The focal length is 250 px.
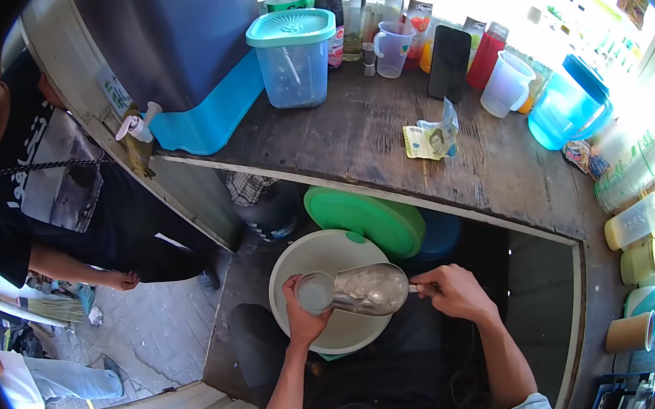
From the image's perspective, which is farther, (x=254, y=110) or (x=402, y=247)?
(x=402, y=247)

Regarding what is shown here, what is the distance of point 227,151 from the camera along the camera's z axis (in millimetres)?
392

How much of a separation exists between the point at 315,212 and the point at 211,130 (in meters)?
0.42

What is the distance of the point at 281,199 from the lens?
0.94 m

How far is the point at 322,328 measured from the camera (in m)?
0.43

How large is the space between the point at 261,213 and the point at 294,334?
0.55 metres

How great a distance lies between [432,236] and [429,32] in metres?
0.64

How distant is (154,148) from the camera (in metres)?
0.41

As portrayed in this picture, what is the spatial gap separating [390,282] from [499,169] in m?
0.29

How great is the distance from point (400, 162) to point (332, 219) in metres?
0.38

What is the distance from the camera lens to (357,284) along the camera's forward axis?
1.418ft

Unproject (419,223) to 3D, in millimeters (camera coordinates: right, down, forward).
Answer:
(221, 45, 563)

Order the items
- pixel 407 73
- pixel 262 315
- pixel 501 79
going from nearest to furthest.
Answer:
1. pixel 501 79
2. pixel 407 73
3. pixel 262 315

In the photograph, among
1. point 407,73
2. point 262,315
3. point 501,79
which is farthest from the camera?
point 262,315

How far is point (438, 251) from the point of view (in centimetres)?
72.9

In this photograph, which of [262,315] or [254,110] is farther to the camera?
[262,315]

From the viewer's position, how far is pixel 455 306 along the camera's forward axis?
0.29 m

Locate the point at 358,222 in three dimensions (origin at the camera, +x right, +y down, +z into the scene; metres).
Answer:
(0.083, 0.048, 0.647)

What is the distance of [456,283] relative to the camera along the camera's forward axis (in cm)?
29.6

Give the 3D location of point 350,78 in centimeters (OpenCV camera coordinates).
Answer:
(4.8, -27.2, 47.9)

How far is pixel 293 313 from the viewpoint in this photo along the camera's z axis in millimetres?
434

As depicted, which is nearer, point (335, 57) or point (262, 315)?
point (335, 57)

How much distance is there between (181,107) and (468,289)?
493 millimetres
